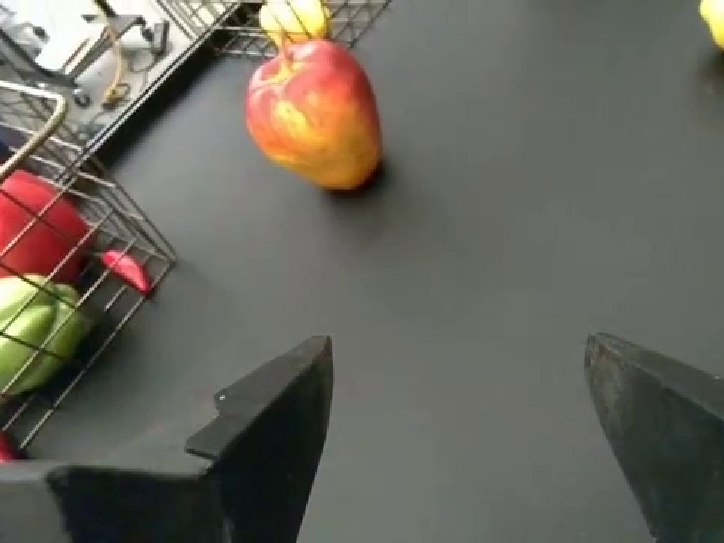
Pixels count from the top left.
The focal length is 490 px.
**depth of point [649, 297]**
21.6 centimetres, roughly.

**How far apart are point [411, 46] and point [17, 73] in real space, point to point?**
They're about 336.5 centimetres apart.

**Distance of point [677, 509] from the lens?**
I'd say 7.2 centimetres.

**Camera-to-point [585, 477] range?**
It's roughly 18.7 centimetres from the lens.

**Looking from the camera, how much further away is point [36, 39] than point [674, 32]?**
288.2 centimetres behind.

